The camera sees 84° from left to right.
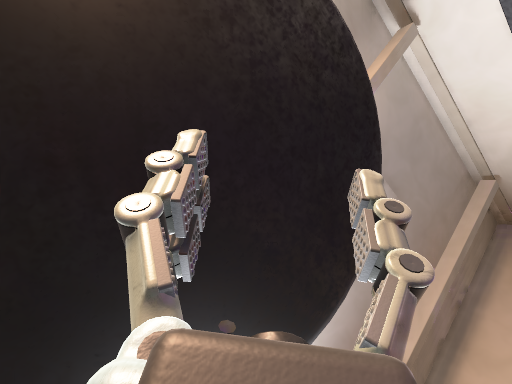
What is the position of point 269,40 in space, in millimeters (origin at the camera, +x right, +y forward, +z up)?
(49, 1048, 555)

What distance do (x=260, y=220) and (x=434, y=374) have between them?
3870mm

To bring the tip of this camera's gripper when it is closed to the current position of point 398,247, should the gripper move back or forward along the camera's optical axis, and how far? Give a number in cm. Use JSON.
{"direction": "back", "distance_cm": 4.4}

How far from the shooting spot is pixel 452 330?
366.1 cm

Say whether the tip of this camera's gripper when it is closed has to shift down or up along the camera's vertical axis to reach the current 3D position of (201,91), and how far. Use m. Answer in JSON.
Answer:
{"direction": "up", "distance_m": 0.325}

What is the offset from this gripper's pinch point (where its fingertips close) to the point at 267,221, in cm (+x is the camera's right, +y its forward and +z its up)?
(3.1, 92.3, -11.5)

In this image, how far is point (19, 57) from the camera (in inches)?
28.40

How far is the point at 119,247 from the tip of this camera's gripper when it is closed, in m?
0.826

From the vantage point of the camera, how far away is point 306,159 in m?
1.142

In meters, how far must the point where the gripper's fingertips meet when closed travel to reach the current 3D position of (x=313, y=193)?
1.043

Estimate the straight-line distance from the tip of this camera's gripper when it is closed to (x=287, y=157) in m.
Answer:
0.970

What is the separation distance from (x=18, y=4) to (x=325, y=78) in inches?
39.06

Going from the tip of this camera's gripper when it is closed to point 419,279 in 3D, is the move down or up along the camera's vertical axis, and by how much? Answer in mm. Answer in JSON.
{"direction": "down", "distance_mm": 32}

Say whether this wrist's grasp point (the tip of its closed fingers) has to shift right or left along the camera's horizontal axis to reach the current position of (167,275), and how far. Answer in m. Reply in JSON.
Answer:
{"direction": "left", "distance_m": 0.033}

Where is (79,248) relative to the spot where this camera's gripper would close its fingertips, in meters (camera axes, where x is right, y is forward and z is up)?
(-0.502, 0.649, -0.162)

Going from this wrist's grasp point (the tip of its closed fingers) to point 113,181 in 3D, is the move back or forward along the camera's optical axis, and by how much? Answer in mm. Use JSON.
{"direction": "forward", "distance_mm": 683}

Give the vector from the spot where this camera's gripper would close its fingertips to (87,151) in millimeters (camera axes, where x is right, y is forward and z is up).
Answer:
(-481, 650, 108)

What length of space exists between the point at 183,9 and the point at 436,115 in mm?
3489

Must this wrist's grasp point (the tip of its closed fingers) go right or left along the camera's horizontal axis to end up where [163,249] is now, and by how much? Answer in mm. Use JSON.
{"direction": "left", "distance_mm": 37}

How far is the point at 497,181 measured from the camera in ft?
11.882
